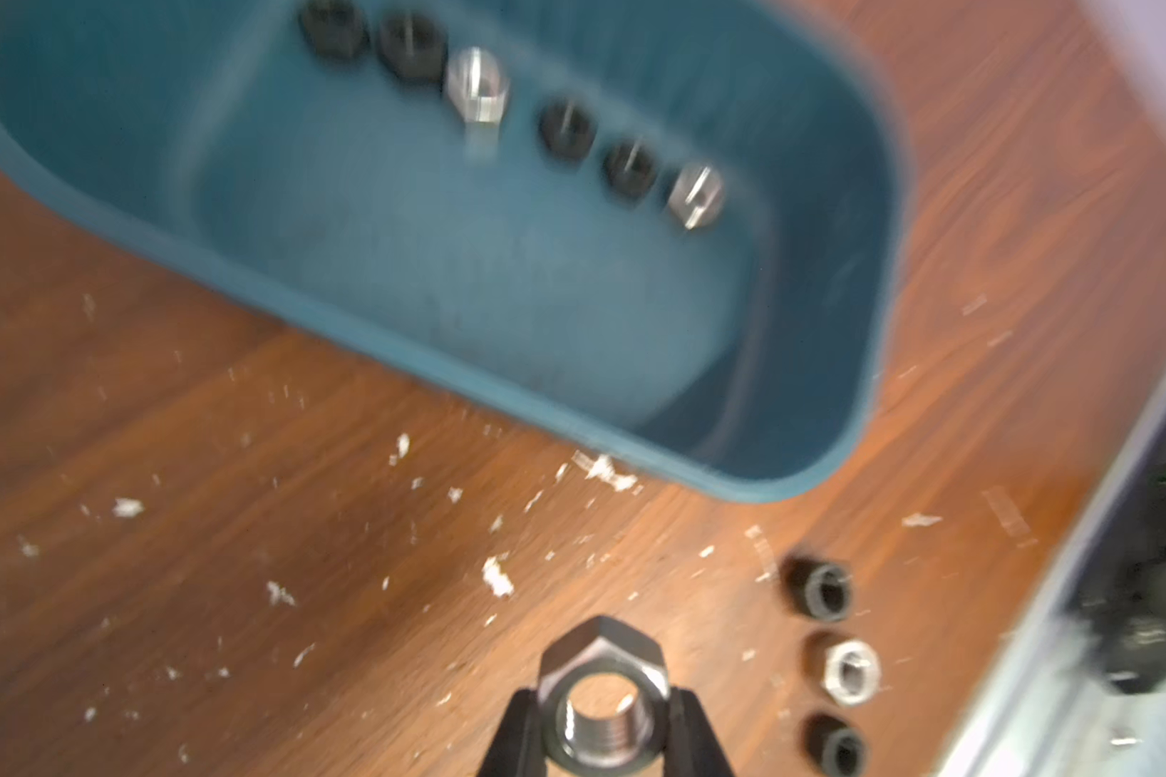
<question>Edge to edge, how wide is the silver nut at pixel column 478, row 83 (inches)? No need to be exact.</question>
<answer>1 in.</answer>
<question>open gripper how much for the black nut at pixel column 411, row 41?
A: 2 in
B: 5 in
C: 1 in
D: 10 in</question>
<answer>C</answer>
